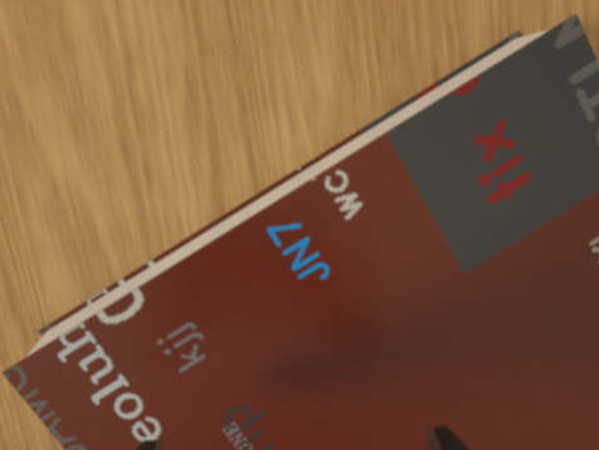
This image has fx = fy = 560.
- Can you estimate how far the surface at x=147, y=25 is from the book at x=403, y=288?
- I'd say 4.0 inches.
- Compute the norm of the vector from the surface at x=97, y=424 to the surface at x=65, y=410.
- The distance is about 0.4 inches.
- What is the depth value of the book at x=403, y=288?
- Close to 5.9 inches.
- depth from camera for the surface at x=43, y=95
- The depth is 6.1 inches.
